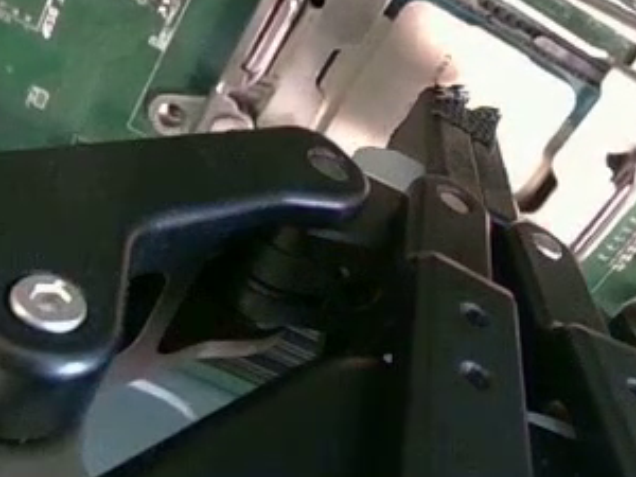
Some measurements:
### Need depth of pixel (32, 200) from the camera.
8.4 cm.

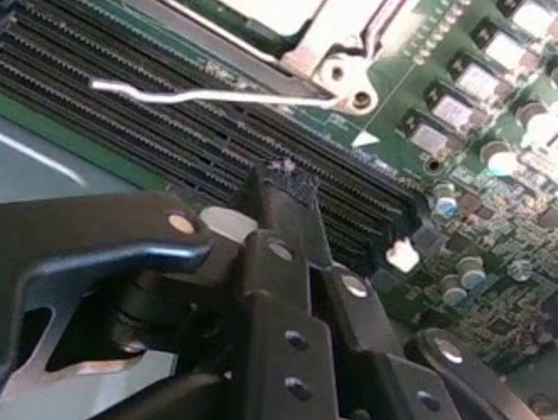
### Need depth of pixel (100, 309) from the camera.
10.5 cm.

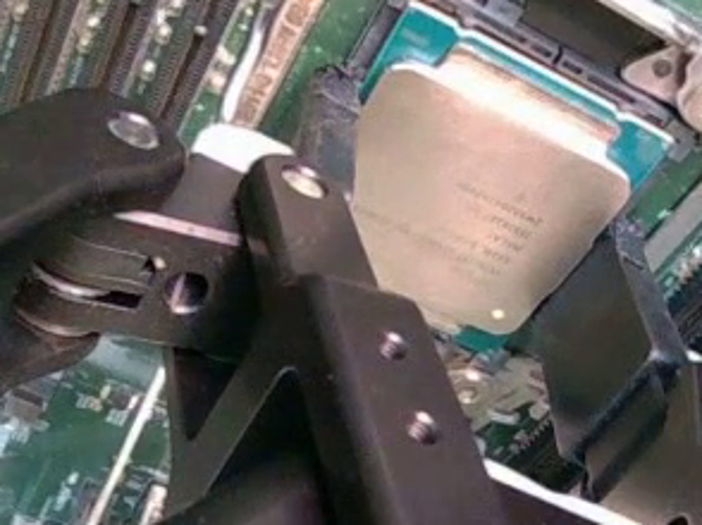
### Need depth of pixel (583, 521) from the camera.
8.7 cm.

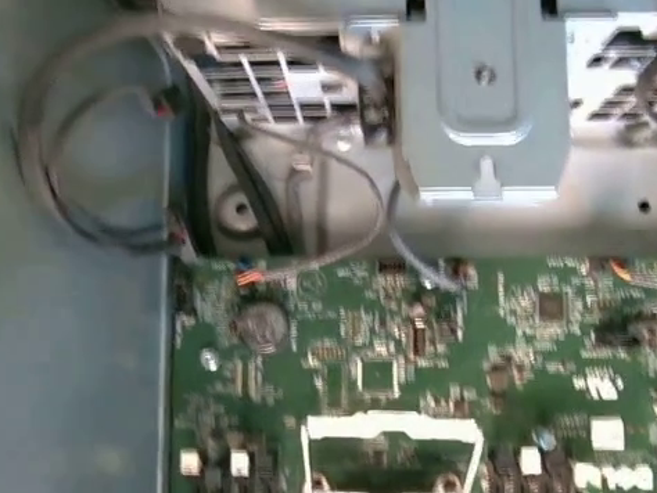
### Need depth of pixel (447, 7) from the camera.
16.4 cm.

